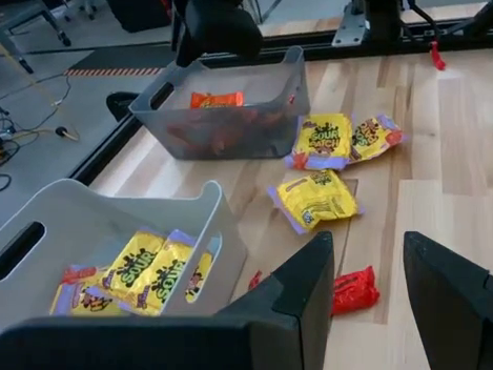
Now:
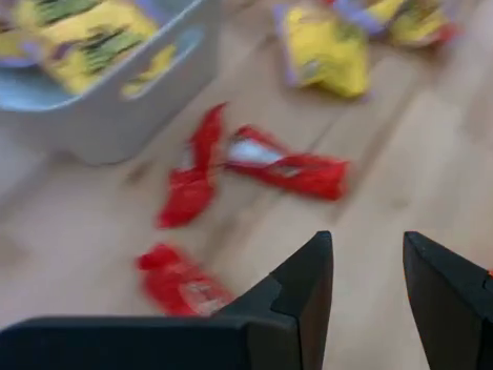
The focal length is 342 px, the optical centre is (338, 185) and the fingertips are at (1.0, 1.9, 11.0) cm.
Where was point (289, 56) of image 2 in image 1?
[290, 216]
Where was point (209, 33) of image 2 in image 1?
[227, 232]
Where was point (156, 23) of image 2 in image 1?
[191, 246]
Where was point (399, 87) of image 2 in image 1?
[382, 190]
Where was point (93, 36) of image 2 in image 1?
[158, 276]
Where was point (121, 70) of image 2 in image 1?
[178, 285]
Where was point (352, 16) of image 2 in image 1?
[322, 165]
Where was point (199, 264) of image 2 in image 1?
out of view
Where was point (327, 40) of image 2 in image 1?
[310, 192]
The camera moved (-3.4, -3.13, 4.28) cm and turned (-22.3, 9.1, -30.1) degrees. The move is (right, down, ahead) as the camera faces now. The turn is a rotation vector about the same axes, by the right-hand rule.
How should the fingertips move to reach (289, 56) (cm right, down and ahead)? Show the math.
Same point in image 1: (290, 216)
Lens distortion: small
With the camera's turn undone = (290, 216) rotated by (22.3, -9.1, 30.1) degrees = (257, 37)
Parallax in x = 257 − 289 = -32 px
Pixels from centre = 257 − 338 = -81 px
Depth = (focal length × move right − pixels from centre × move ahead) ÷ parallax = (342 × (-3.4) − (-81) × 4.28) ÷ (-32) = (-1162.8 − (-346.68)) ÷ (-32) = -816.12 ÷ (-32) = 25.5 cm
Right of the camera = (x − centre x) × depth ÷ focal length = (289 − 338) × 25.5 ÷ 342 = -3.7 cm
Down from the camera = (y − centre y) × depth ÷ focal length = (56 − 185) × 25.5 ÷ 342 = -9.6 cm
From the fingertips = (right, down, depth) − fingertips = (-3.7, -9.6, 25.5) − (1.0, 1.9, 11.0) = (-4.7, -11.5, 14.5) cm
Is that point where the fingertips would close? no
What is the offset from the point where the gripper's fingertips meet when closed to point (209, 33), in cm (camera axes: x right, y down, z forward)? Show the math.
Same point in image 1: (227, 232)
Lens distortion: small
With the camera's turn undone = (227, 232) rotated by (22.3, -9.1, 30.1) degrees = (184, 14)
Parallax in x = 184 − 209 = -25 px
Pixels from centre = 184 − 338 = -154 px
Depth = (focal length × move right − pixels from centre × move ahead) ÷ parallax = (342 × (-3.4) − (-154) × 4.28) ÷ (-25) = (-1162.8 − (-659.12)) ÷ (-25) = -503.68 ÷ (-25) = 20.1 cm
Right of the camera = (x − centre x) × depth ÷ focal length = (209 − 338) × 20.1 ÷ 342 = -7.6 cm
Down from the camera = (y − centre y) × depth ÷ focal length = (33 − 185) × 20.1 ÷ 342 = -8.9 cm
From the fingertips = (right, down, depth) − fingertips = (-7.6, -8.9, 20.1) − (1.0, 1.9, 11.0) = (-8.6, -10.8, 9.1) cm
Is that point where the fingertips would close? no
